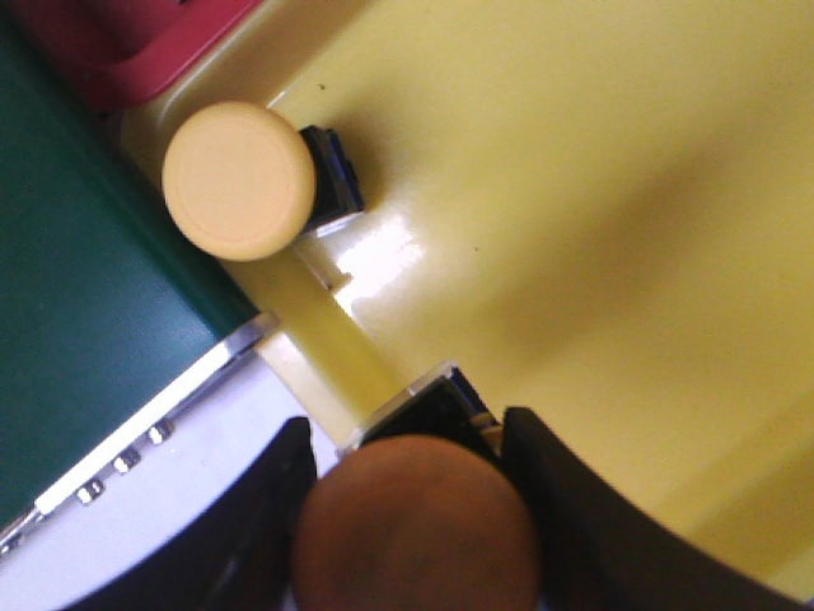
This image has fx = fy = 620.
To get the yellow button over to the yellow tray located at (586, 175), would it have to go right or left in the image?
Right
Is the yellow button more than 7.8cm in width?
No
